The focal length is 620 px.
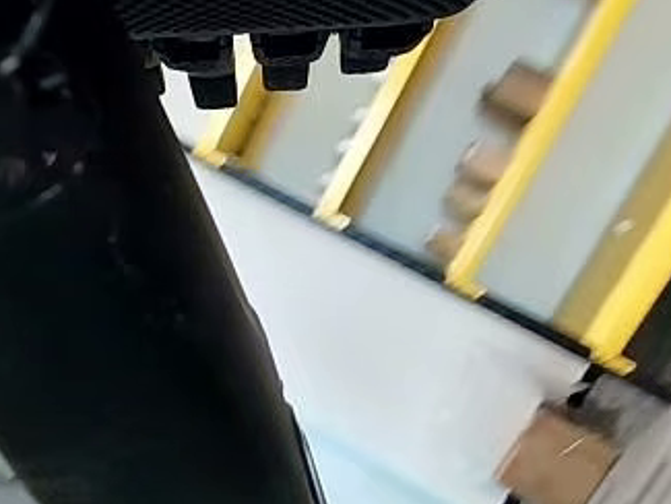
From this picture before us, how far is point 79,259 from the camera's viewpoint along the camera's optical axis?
58 millimetres

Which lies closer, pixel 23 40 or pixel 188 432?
pixel 23 40

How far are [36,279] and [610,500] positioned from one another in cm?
180.7

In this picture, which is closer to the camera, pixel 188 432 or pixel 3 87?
pixel 3 87

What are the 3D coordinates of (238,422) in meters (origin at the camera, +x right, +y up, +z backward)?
(-0.012, -0.021, -0.077)

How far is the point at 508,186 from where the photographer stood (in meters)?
1.673

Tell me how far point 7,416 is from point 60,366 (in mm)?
11

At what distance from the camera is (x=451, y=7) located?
3.37 inches

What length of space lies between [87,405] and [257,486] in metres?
0.027

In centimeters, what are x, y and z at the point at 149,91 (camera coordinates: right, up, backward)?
(-1.9, 1.7, -6.2)

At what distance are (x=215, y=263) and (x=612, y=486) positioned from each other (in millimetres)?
1808

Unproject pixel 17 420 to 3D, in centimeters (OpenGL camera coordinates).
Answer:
(-3.7, -2.0, -6.7)

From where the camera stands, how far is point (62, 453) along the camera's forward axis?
7.1 centimetres

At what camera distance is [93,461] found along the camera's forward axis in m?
0.072

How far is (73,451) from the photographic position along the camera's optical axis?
71 millimetres

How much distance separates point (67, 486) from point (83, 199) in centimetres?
4.1

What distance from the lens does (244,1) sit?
7.4cm

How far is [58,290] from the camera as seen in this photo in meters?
0.059

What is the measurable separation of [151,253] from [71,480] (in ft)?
0.112

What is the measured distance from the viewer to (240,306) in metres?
0.076
